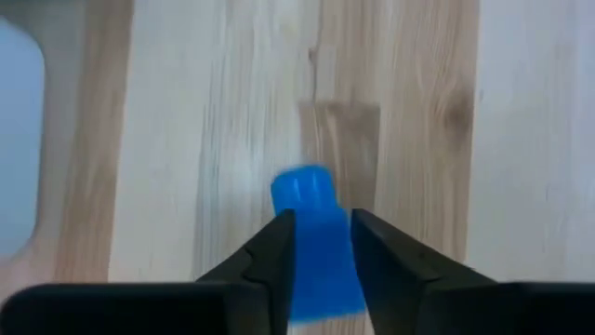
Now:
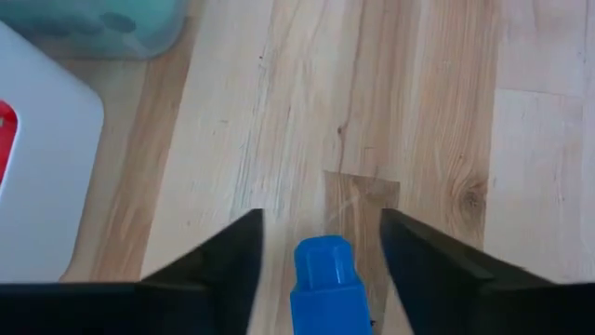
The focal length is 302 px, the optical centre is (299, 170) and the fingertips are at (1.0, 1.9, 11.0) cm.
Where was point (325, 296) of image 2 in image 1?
[305, 224]
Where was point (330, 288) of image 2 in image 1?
[311, 213]
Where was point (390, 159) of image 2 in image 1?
[367, 80]
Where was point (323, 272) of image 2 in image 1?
[301, 199]
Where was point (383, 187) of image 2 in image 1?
[362, 111]
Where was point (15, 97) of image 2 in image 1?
out of view
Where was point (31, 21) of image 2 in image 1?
out of view
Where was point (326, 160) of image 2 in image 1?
[298, 90]
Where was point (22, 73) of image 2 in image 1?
out of view
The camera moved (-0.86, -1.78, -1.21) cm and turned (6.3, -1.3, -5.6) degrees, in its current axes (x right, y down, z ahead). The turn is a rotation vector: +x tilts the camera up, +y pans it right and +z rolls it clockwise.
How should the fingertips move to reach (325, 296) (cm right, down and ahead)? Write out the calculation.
Match in image 1: (305, 224)
Lens distortion: small
Without the rotation = (305, 224) rotated by (-6.3, 1.3, 5.6) degrees = (305, 260)
Shift in y = 260 − 296 = -36 px
Pixels from centre = 260 − 170 = 90 px
Depth = (focal length × move down − pixels from centre × move ahead) ÷ shift = (302 × (-1.78) − 90 × (-1.21)) ÷ (-36) = (-537.56 − (-108.9)) ÷ (-36) = -428.66 ÷ (-36) = 11.9 cm
Right of the camera = (x − centre x) × depth ÷ focal length = (325 − 299) × 11.9 ÷ 302 = 1.0 cm
Down from the camera = (y − centre y) × depth ÷ focal length = (296 − 170) × 11.9 ÷ 302 = 5.0 cm
From the fingertips = (right, down, depth) − fingertips = (1.0, 5.0, 11.9) − (1.0, 1.9, 11.0) = (0.0, 3.1, 0.9) cm
Is that point where the fingertips would close? no
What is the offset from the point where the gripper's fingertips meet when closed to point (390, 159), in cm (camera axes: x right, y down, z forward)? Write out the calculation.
Match in image 1: (367, 80)
Lens distortion: small
Without the rotation = (367, 80) rotated by (-6.3, 1.3, 5.6) degrees = (379, 122)
Shift in y = 122 − 159 = -37 px
Pixels from centre = 122 − 170 = -48 px
Depth = (focal length × move down − pixels from centre × move ahead) ÷ shift = (302 × (-1.78) − (-48) × (-1.21)) ÷ (-37) = (-537.56 − 58.08) ÷ (-37) = -595.64 ÷ (-37) = 16.1 cm
Right of the camera = (x − centre x) × depth ÷ focal length = (390 − 299) × 16.1 ÷ 302 = 4.9 cm
Down from the camera = (y − centre y) × depth ÷ focal length = (159 − 170) × 16.1 ÷ 302 = -0.6 cm
From the fingertips = (right, down, depth) − fingertips = (4.9, -0.6, 16.1) − (1.0, 1.9, 11.0) = (3.9, -2.5, 5.1) cm
Is that point where the fingertips would close? no
